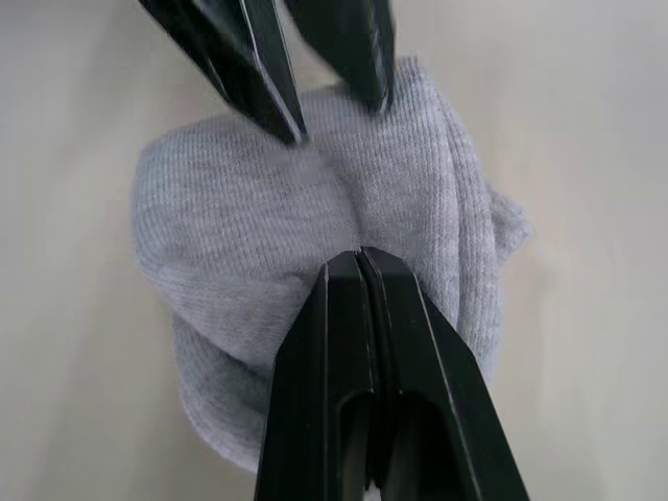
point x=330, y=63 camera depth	9.5 cm
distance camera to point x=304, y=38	9.7 cm
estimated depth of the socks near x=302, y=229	10.1 cm
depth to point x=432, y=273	8.8 cm
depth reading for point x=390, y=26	9.4 cm
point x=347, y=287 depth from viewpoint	7.0 cm
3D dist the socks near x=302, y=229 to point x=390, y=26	5.2 cm
